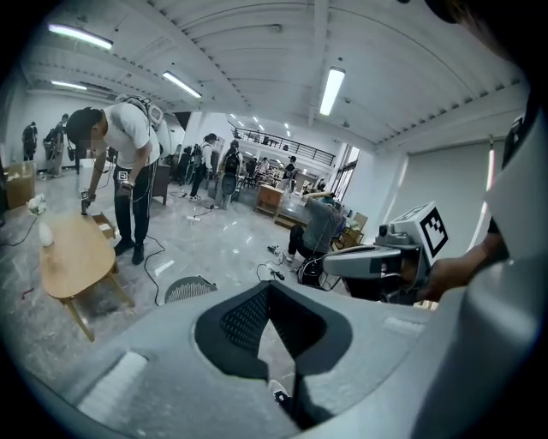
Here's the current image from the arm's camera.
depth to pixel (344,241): 266.0 cm
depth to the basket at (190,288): 78.3 cm
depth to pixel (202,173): 272.3 cm
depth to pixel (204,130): 367.5 cm
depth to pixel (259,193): 340.0 cm
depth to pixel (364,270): 13.2 cm
